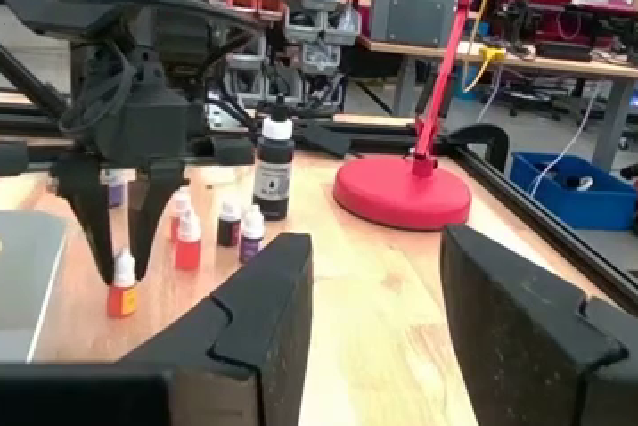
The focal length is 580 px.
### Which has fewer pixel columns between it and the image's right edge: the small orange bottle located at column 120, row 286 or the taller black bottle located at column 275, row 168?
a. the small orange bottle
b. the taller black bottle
b

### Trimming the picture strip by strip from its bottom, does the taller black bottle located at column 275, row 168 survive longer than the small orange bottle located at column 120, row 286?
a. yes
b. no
a

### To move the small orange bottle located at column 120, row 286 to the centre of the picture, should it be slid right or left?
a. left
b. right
b

